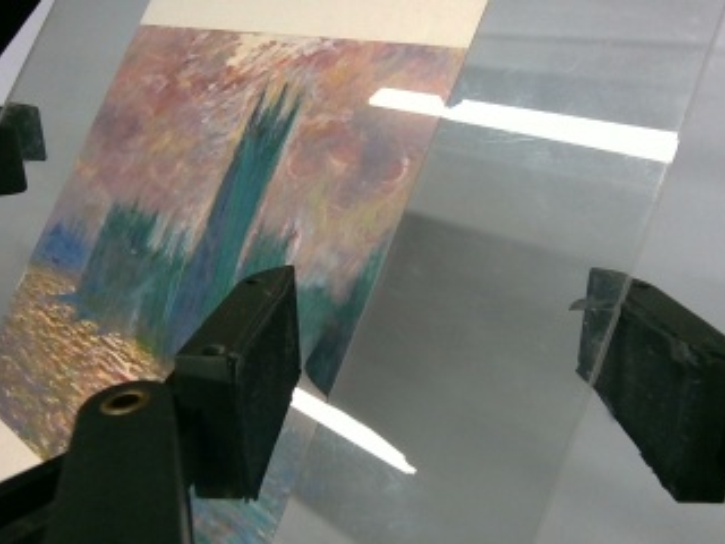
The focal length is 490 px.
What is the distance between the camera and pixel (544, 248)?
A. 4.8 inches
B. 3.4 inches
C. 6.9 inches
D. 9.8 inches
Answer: B. 3.4 inches
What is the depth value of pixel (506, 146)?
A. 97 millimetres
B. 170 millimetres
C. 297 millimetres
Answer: A. 97 millimetres
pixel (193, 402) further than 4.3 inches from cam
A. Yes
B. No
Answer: B. No
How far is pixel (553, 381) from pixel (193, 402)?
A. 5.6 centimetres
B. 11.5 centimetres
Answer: A. 5.6 centimetres
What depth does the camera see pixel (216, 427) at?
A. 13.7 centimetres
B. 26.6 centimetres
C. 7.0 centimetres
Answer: C. 7.0 centimetres
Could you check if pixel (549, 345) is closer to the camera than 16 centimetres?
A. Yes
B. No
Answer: A. Yes
